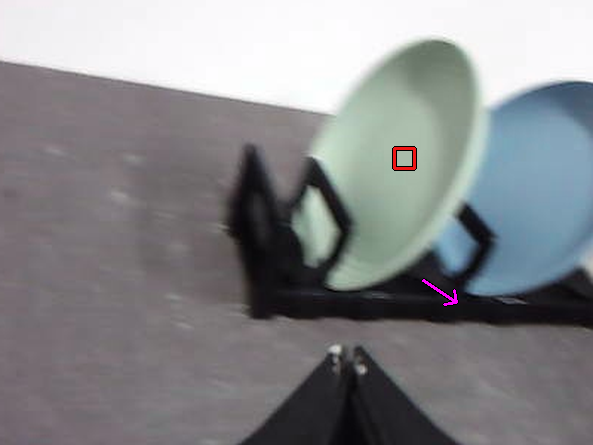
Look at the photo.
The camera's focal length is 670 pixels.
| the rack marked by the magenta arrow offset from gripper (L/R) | Right by 8cm |
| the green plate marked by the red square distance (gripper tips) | 40cm |
